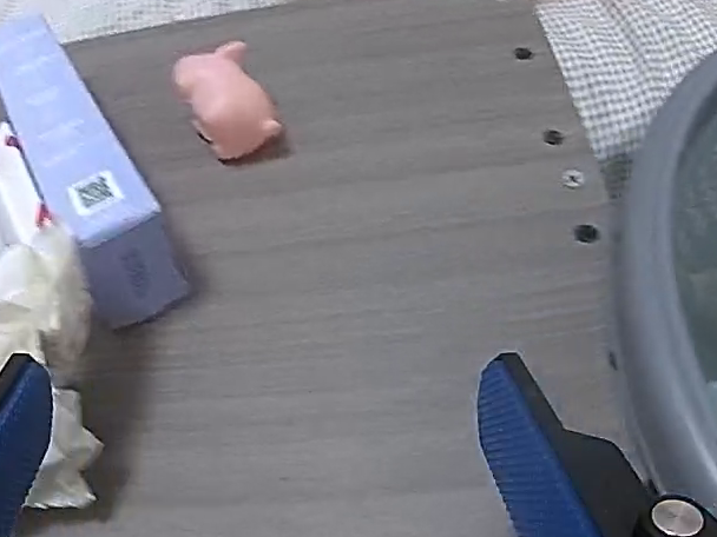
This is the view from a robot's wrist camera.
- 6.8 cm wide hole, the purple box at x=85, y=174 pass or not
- yes
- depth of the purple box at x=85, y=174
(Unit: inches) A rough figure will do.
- Looks like 9 in.
